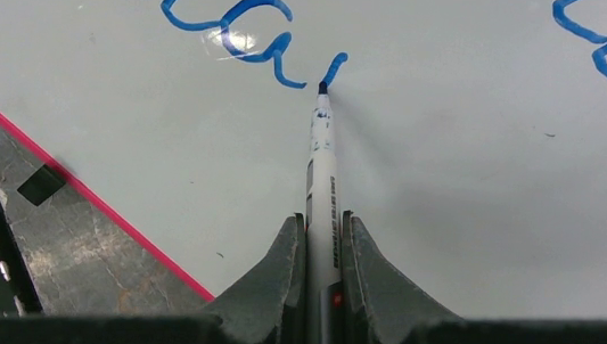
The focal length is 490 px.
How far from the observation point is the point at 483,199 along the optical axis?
0.18 meters

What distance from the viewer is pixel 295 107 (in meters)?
0.19

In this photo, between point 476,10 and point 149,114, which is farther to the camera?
point 149,114

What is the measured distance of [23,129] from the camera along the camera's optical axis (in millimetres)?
241

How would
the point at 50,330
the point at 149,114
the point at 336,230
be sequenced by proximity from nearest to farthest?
1. the point at 50,330
2. the point at 336,230
3. the point at 149,114

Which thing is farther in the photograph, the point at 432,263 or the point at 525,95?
the point at 432,263

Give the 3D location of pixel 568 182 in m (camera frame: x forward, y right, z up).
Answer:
(0.168, 0.094, -0.004)

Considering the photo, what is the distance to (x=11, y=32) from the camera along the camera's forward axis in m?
0.21

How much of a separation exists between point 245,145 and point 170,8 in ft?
0.19

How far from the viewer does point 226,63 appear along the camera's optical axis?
186 mm

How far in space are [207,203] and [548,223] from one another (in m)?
0.14

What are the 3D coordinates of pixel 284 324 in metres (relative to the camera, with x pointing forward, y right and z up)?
(0.074, -0.003, -0.023)

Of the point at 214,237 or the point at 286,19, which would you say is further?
the point at 214,237

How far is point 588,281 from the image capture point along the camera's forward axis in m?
0.19

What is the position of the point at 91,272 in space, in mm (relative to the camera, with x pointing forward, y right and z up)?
(284, -118, -57)

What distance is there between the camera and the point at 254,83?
18.7cm

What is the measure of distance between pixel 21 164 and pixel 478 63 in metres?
0.24

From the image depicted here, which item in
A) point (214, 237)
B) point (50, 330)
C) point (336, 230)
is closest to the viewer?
point (50, 330)

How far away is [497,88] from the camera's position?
15.9cm

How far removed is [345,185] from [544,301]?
0.10 meters

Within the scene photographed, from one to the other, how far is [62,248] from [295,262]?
0.721 ft

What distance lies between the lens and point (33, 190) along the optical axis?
0.25 m
